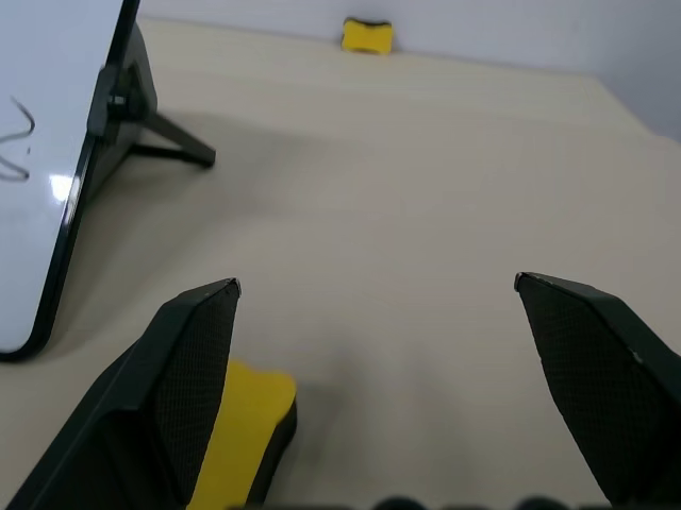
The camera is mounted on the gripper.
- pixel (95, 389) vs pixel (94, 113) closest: Pixel (95, 389)
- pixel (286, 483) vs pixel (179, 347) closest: Pixel (179, 347)
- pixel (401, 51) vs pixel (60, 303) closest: Pixel (60, 303)
